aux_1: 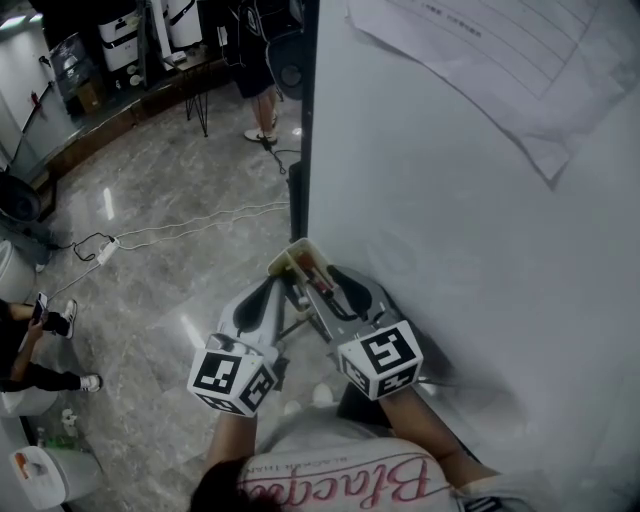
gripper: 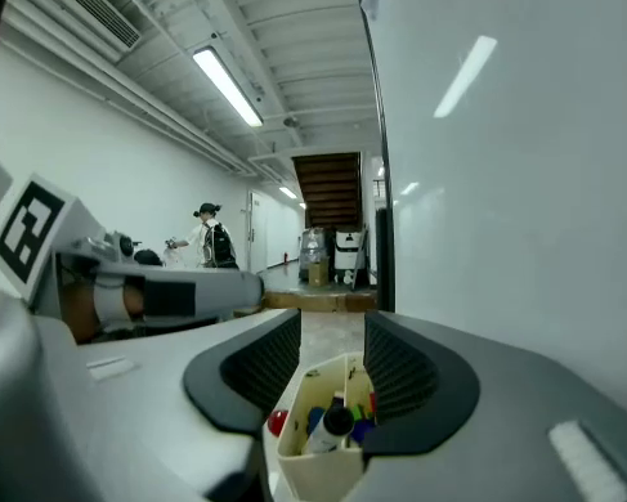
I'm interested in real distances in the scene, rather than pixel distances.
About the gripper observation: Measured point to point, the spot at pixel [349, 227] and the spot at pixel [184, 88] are 3.09 metres apart.
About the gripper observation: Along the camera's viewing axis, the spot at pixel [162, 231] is 2.05 metres out.
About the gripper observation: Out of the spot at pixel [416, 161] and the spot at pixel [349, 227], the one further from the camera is the spot at pixel [349, 227].
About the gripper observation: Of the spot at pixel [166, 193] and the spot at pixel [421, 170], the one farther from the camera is the spot at pixel [166, 193].
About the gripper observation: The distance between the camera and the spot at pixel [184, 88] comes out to 1.47 metres.
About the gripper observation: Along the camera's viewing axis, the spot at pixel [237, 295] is 0.13 metres out.
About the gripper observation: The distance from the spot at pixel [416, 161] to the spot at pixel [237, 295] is 0.15 metres.
